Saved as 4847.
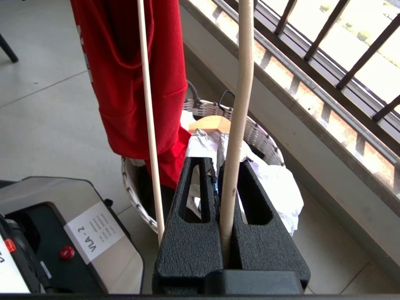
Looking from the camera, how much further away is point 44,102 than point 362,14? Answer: 35.8 cm
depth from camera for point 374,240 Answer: 88.4 cm
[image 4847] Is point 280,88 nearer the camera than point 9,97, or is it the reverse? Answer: point 280,88
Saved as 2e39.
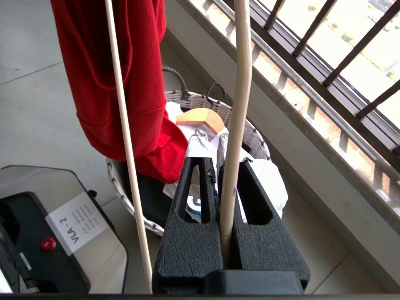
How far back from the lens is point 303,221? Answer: 98.9 cm
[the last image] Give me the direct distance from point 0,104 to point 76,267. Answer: 75.0 cm
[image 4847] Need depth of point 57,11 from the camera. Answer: 128.8 cm
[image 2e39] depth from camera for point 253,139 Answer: 68.7 cm
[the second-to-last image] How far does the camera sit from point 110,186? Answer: 93.1 cm
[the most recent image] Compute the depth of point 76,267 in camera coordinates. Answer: 55.6 cm
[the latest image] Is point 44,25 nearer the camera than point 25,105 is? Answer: nope
